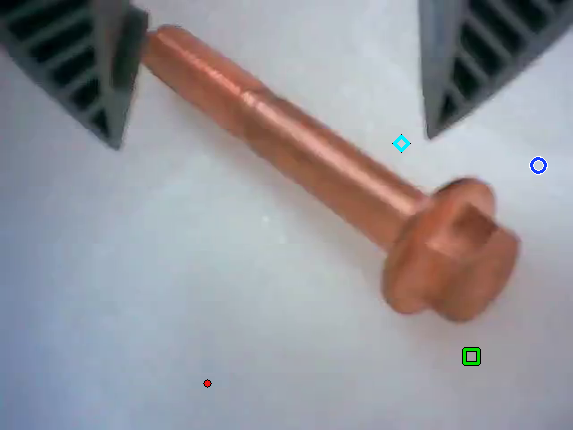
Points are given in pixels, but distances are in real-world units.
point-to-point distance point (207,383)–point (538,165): 16 centimetres.
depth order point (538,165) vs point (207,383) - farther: Point (207,383).
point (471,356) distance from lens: 19 centimetres.
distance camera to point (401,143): 15 centimetres.
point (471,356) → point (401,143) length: 11 centimetres.
